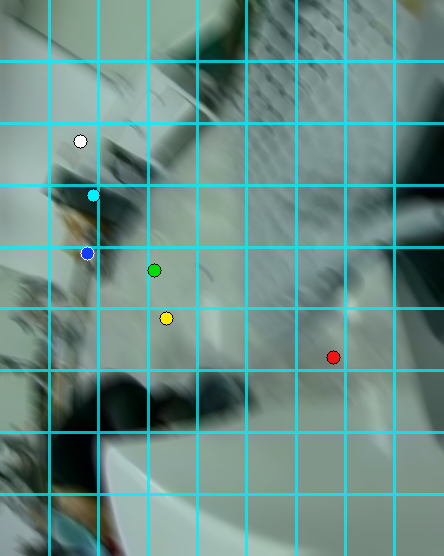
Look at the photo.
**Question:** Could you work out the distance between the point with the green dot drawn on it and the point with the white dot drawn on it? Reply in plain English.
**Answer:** My estimate is 7.0 feet.

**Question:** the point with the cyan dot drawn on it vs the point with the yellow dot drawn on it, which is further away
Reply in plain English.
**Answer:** The point with the cyan dot drawn on it is the farther one.

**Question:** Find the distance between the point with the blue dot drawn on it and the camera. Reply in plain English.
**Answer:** About 11.0 feet.

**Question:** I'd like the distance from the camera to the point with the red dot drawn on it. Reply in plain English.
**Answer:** About 2.1 feet.

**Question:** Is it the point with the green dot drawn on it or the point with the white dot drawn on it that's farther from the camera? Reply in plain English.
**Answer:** Farther: the point with the white dot drawn on it

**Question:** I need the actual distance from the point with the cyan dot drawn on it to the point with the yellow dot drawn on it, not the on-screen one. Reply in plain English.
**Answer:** Roughly 6.0 feet.

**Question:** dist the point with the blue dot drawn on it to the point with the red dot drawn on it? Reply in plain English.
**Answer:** roughly 12.2 feet

